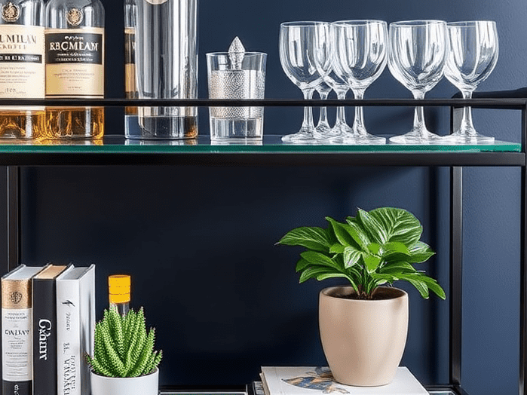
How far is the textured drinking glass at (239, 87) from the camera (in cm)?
143.6
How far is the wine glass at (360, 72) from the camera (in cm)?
140.2
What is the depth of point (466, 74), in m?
1.413
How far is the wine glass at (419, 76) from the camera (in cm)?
141.2
